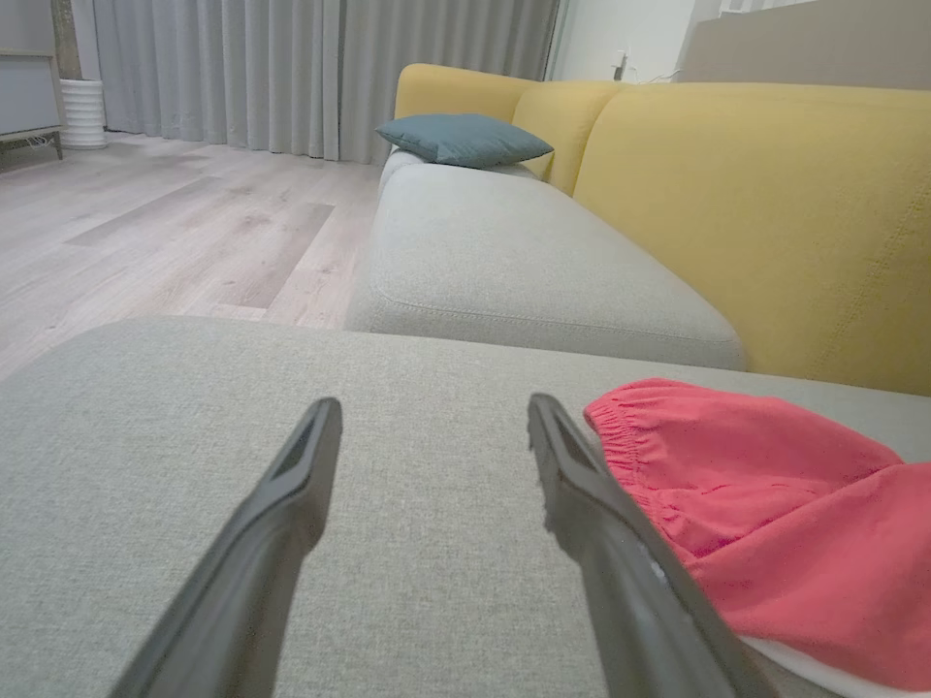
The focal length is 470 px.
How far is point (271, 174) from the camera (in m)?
2.713
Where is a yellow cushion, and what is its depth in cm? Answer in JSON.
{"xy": [843, 205], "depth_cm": 57.2}
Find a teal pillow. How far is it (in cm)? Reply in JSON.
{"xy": [476, 142], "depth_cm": 156.9}
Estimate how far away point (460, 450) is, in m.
0.293
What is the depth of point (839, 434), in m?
0.268
